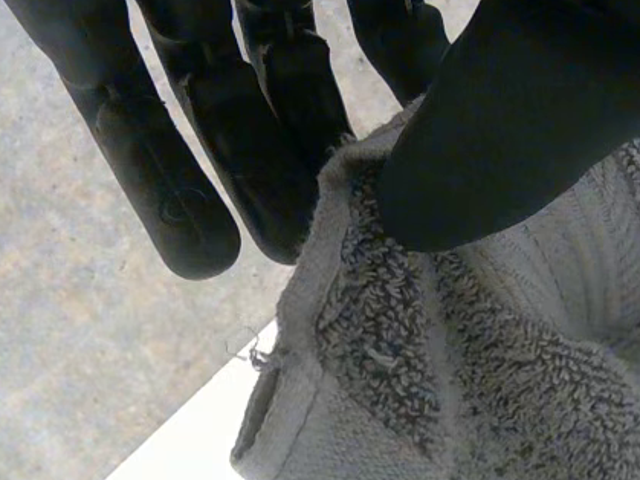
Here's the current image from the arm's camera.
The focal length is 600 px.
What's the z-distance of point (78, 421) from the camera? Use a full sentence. The range from the camera to point (78, 421) is 24.4 in.
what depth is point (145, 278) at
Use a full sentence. Looking through the camera, point (145, 278) is about 25.1 in away.
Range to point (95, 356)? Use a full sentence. From the look of it, point (95, 356) is 24.6 in from the camera.
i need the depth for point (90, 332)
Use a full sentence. Looking through the camera, point (90, 332) is about 24.5 in away.
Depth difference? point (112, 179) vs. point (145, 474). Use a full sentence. Point (112, 179) is farther from the camera than point (145, 474) by 3.2 in.
